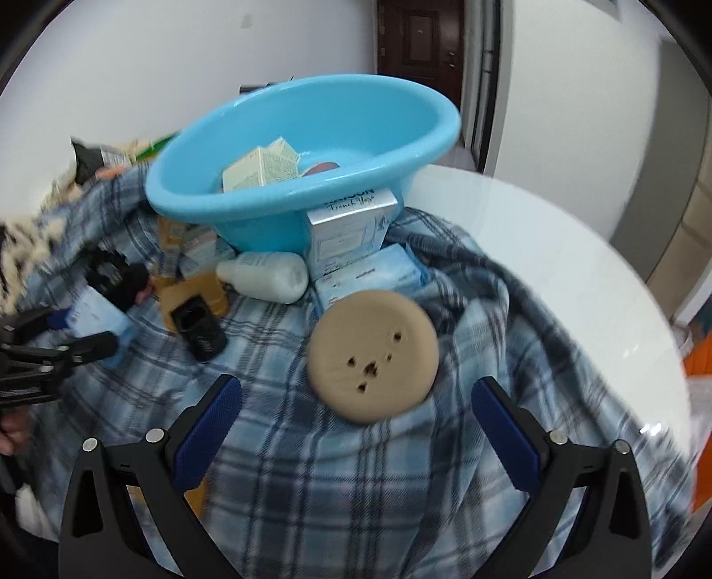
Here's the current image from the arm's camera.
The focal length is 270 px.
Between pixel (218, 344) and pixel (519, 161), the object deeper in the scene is pixel (519, 161).
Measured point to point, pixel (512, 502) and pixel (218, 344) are 223 millimeters apart.
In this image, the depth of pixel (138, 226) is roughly 265 millimeters.
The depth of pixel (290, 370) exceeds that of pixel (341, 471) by 43 millimeters.
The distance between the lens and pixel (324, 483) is 134 millimeters.
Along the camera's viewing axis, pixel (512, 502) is 103 millimeters out.
